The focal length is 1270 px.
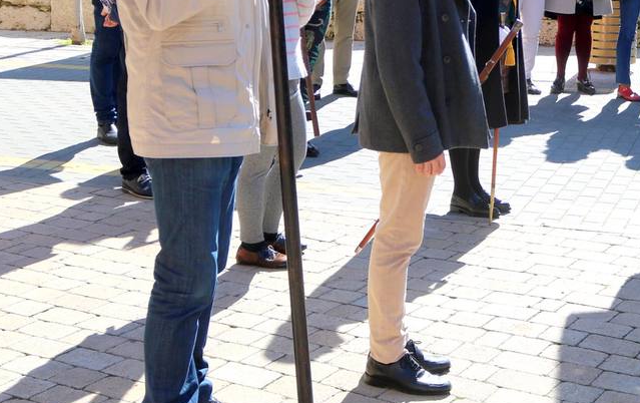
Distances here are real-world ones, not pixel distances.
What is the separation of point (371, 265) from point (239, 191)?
1.55 metres

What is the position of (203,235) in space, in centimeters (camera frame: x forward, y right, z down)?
(366, -33, 9)

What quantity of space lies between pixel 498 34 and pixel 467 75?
2151 millimetres

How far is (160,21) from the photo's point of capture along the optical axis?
3367 mm

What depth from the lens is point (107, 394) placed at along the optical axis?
4.46 meters

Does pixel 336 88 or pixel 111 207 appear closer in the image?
pixel 111 207

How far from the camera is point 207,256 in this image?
3684mm

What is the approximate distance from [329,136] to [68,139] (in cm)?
175

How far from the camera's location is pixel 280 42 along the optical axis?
3.38 meters

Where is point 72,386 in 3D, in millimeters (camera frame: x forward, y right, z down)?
(4532, -853, 636)

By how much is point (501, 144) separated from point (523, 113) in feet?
7.61

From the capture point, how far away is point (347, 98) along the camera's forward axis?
33.9ft

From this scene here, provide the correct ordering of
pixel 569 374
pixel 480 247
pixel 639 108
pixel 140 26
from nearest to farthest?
pixel 140 26
pixel 569 374
pixel 480 247
pixel 639 108

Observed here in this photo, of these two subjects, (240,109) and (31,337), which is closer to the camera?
(240,109)

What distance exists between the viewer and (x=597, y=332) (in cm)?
498

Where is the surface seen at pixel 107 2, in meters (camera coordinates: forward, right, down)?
(7.18, -1.19, -1.12)

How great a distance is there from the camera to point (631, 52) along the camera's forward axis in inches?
407

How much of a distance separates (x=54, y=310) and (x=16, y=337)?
1.04 feet

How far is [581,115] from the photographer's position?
9.59 metres

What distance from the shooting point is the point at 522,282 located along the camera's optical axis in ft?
18.5

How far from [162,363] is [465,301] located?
197cm

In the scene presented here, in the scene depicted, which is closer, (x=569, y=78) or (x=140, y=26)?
(x=140, y=26)

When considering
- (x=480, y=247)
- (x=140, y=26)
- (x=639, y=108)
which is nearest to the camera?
(x=140, y=26)
